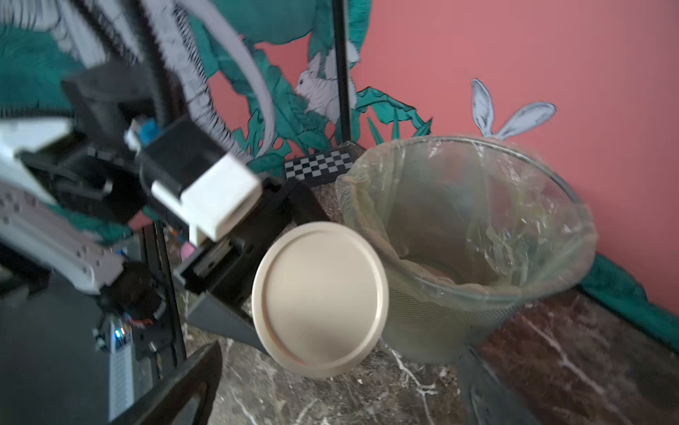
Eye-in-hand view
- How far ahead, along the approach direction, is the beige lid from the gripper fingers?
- 2 inches
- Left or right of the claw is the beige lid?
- left
